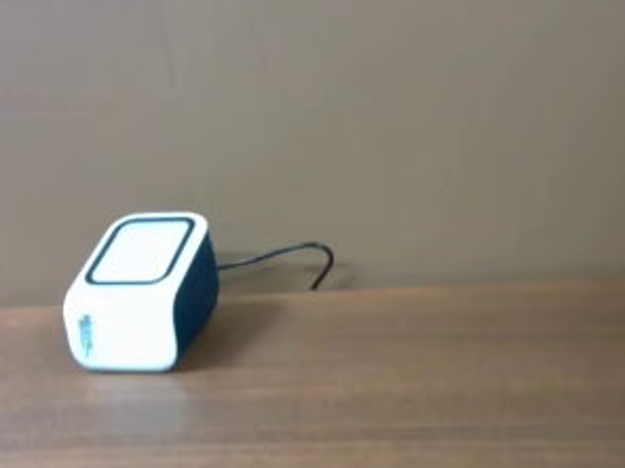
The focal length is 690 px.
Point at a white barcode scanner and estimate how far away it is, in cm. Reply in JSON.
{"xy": [142, 291], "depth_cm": 50.3}
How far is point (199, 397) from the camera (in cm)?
48.1
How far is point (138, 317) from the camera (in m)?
0.499
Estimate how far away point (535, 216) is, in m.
0.608
